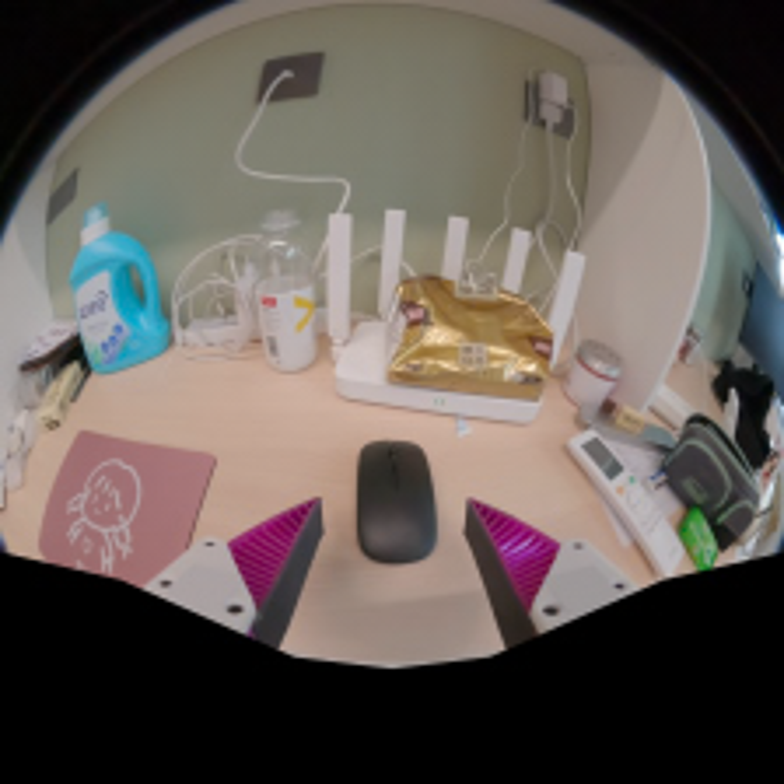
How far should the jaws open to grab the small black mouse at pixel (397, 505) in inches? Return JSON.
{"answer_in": 2.1}
